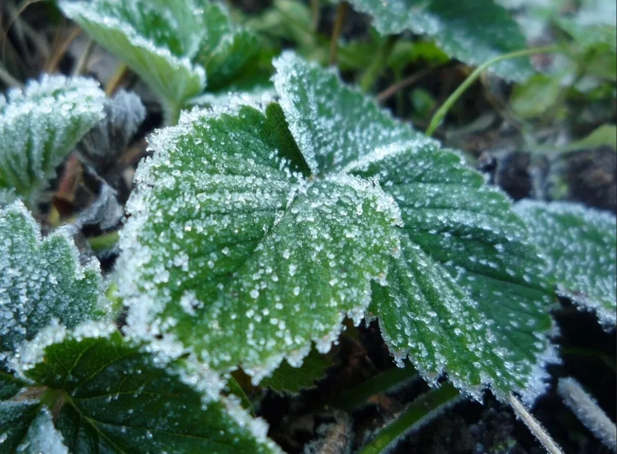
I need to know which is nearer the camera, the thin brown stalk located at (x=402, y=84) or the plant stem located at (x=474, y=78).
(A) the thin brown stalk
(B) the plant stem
B
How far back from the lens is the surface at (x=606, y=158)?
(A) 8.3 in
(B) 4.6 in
A
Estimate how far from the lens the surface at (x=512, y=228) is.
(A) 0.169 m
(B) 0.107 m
A
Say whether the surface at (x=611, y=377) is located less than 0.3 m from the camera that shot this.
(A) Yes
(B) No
A
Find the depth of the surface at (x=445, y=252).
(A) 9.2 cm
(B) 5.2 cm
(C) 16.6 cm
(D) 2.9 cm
C
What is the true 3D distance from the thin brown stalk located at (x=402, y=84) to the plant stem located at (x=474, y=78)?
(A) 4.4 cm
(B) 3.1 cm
A
